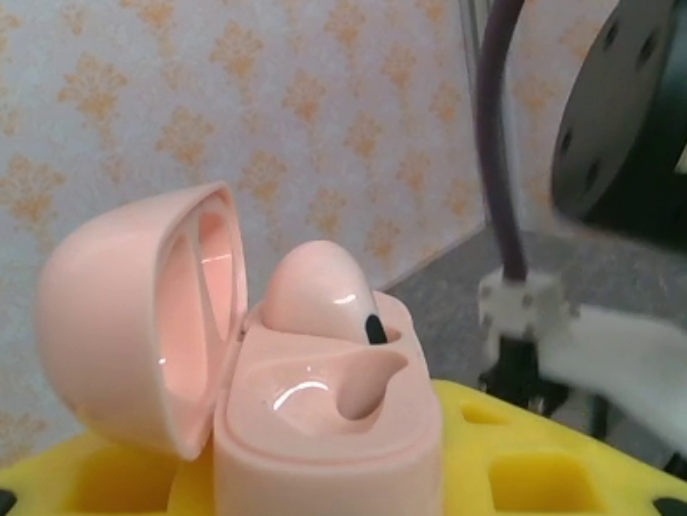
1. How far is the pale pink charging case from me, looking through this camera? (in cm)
5.1 centimeters
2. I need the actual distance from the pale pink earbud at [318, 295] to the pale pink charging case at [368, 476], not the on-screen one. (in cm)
2.8 centimeters
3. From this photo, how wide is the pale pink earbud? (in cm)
1.2 centimeters
